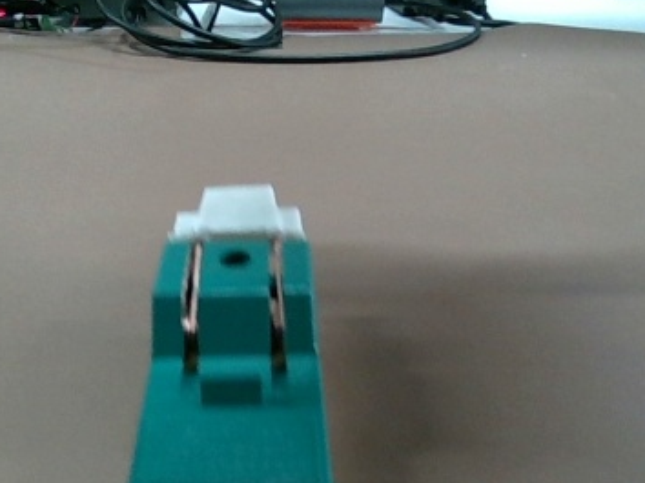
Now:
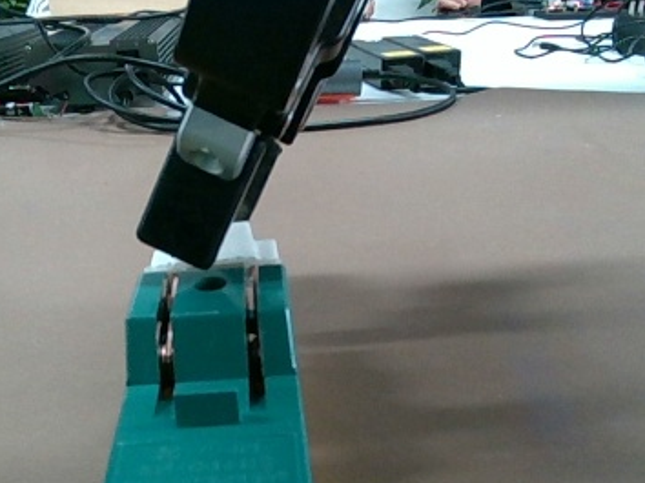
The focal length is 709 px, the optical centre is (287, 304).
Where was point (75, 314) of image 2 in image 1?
[91, 261]
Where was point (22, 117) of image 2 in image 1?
[31, 30]
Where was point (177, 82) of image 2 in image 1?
[192, 1]
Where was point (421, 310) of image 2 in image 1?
[436, 275]
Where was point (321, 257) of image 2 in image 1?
[337, 210]
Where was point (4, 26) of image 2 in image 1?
out of view
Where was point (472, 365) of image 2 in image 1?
[484, 338]
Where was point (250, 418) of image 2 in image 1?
[273, 400]
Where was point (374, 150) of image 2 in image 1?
[394, 89]
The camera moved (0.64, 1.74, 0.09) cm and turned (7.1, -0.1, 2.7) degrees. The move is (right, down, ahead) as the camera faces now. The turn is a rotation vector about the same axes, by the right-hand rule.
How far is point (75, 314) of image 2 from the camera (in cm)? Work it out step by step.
Same point in image 1: (91, 261)
Lens distortion: small
Corrected for the turn = (91, 261) rotated by (-7.1, 0.1, -2.7) degrees = (92, 358)
Shift in y = 358 - 314 = 44 px
Pixels from centre = 358 - 304 = 54 px
Depth = (focal length · move down - pixels from centre · move ahead) / shift = (709 · 1.74 - 54 · 0.09) / 44 = (1233.66 - 4.86) / 44 = 1228.8 / 44 = 27.9 cm
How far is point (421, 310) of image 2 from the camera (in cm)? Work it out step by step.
Same point in image 1: (436, 275)
Lens distortion: small
Corrected for the turn = (436, 275) rotated by (-7.1, 0.1, -2.7) degrees = (438, 356)
Shift in y = 356 - 310 = 46 px
Pixels from centre = 356 - 304 = 52 px
Depth = (focal length · move down - pixels from centre · move ahead) / shift = (709 · 1.74 - 52 · 0.09) / 46 = (1233.66 - 4.68) / 46 = 1228.98 / 46 = 26.7 cm
